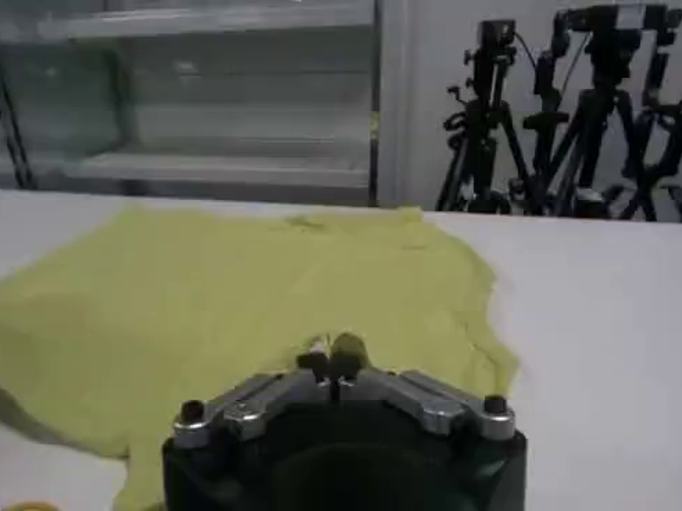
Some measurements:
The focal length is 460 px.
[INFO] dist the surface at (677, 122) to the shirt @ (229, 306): 128.2 cm
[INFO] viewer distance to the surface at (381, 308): 42.2 cm
